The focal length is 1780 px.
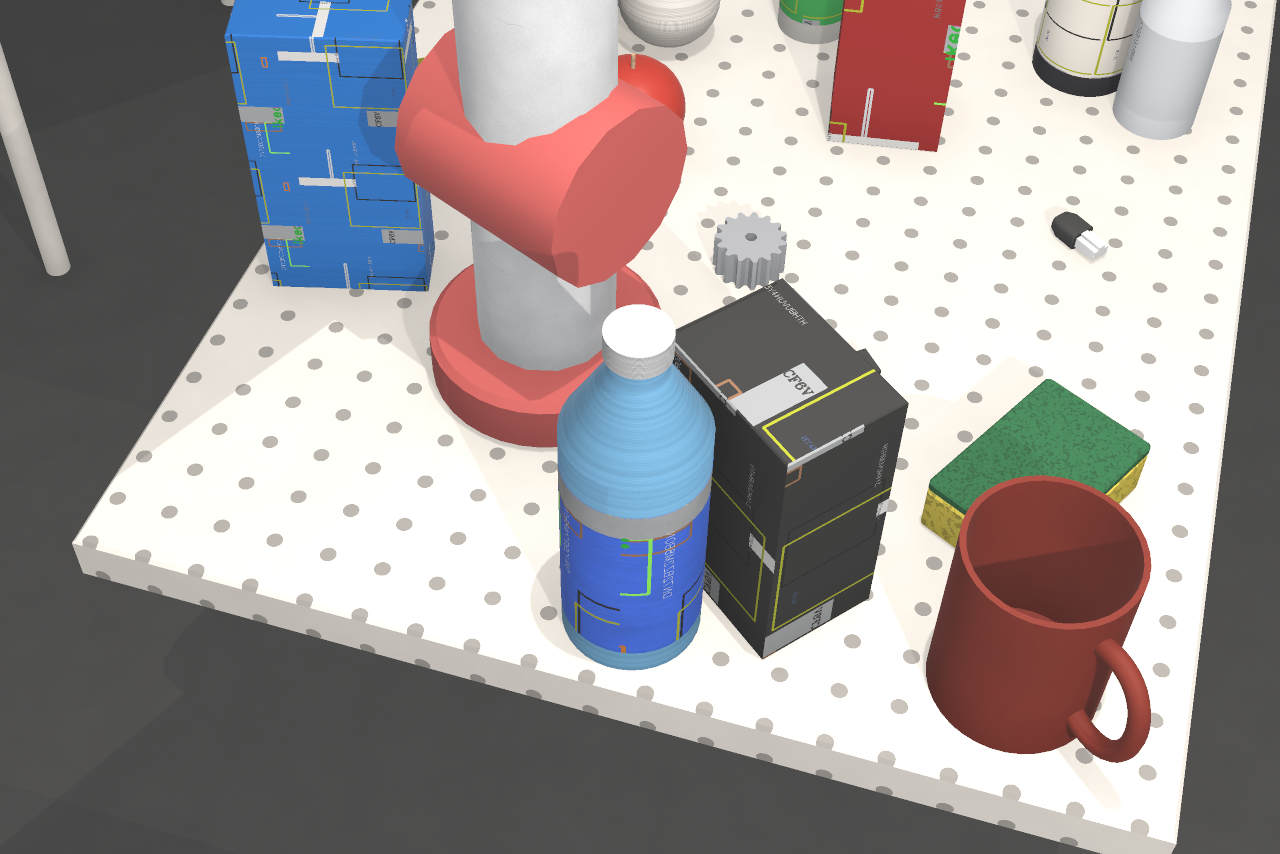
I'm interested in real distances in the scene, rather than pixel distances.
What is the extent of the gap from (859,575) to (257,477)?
0.316 m

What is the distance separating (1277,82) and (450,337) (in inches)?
68.99

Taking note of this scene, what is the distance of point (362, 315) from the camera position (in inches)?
39.48

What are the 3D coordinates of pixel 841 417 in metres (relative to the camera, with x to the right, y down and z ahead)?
(0.086, -0.004, 0.763)

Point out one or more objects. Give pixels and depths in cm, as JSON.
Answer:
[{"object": "box", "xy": [331, 141], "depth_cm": 93.1}, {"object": "plug", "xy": [1078, 235], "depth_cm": 104.0}]

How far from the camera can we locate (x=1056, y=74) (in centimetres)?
113.6

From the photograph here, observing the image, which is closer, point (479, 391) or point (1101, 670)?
point (1101, 670)

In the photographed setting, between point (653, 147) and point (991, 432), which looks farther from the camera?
point (991, 432)

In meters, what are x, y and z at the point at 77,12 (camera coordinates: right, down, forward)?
(-0.762, -0.562, 2.409)

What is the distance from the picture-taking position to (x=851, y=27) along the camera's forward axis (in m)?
1.039

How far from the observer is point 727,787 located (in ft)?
5.474

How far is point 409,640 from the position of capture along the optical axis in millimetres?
871

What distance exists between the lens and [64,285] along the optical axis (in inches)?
81.73

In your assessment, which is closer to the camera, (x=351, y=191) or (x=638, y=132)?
(x=638, y=132)

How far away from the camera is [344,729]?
1701 mm

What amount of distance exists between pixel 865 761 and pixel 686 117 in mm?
461

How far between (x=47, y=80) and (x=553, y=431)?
163.1 centimetres

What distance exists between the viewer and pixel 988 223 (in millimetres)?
1061
